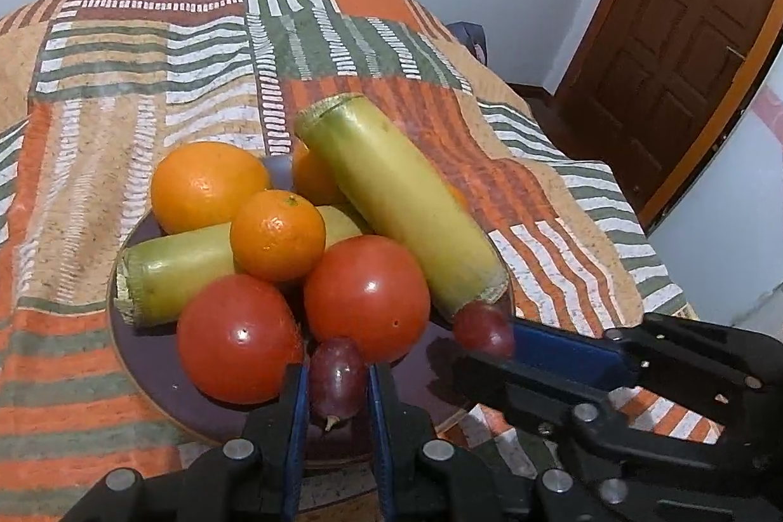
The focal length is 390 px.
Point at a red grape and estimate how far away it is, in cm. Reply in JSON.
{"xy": [337, 378], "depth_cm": 11.4}
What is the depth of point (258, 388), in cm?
12.5
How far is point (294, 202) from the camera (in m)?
0.132
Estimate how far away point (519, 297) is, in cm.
19.7
